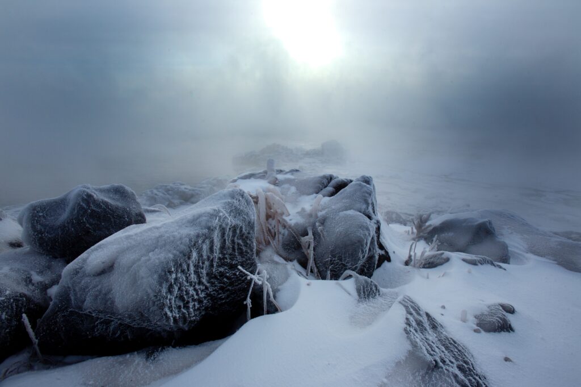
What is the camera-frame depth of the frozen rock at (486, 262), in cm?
220.3
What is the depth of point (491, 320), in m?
1.29
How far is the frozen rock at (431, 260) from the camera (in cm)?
231.2
